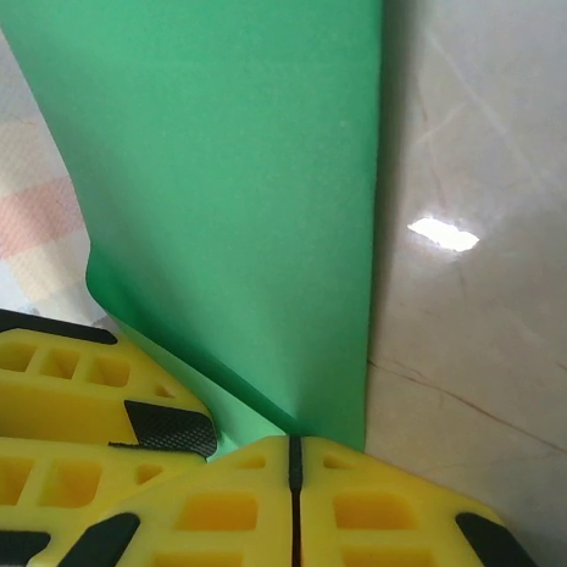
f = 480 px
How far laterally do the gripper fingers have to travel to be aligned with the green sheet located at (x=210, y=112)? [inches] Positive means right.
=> -0.5
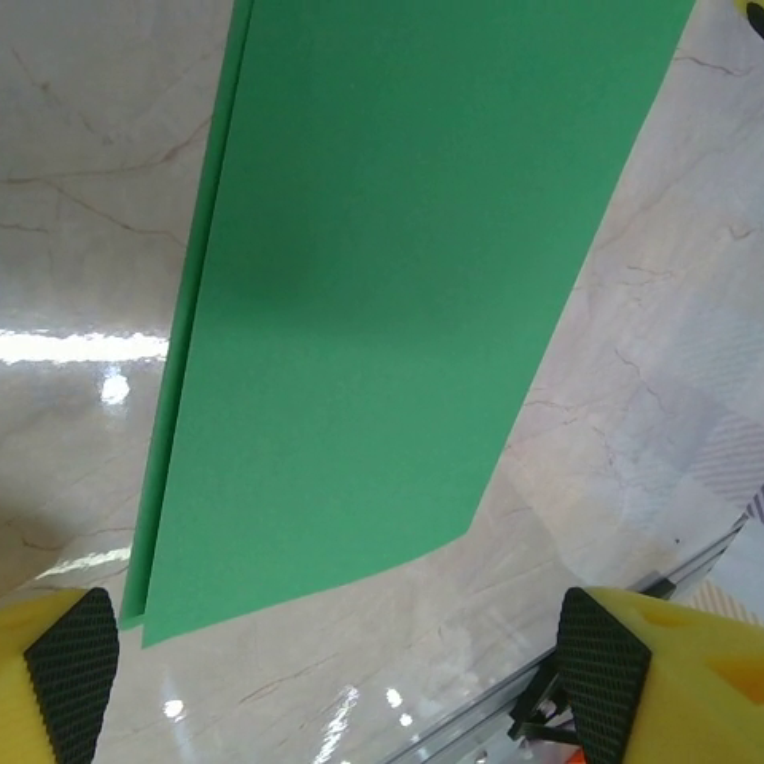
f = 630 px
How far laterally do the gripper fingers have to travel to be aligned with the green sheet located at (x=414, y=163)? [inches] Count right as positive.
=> +0.5
